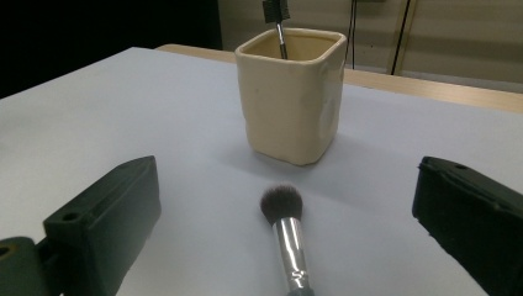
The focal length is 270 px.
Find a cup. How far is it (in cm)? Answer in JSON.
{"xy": [291, 93], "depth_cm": 21.4}
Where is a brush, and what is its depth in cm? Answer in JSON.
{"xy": [288, 231], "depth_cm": 19.3}
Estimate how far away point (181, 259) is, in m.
0.20
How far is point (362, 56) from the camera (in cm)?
141.1
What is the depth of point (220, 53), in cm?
61.3
